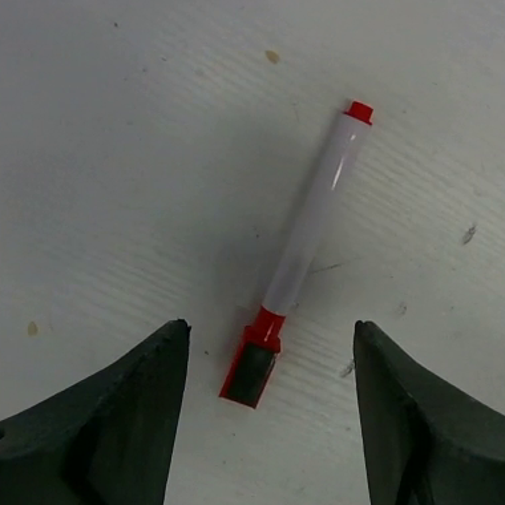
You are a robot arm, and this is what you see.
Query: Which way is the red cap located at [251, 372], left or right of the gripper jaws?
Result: left
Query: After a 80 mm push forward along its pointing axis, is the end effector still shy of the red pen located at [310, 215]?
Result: nope
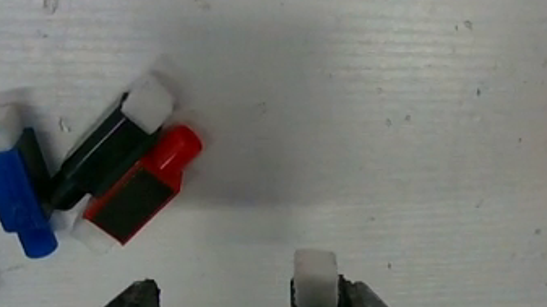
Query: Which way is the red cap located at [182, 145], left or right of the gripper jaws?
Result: left
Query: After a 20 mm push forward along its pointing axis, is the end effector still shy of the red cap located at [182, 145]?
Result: yep
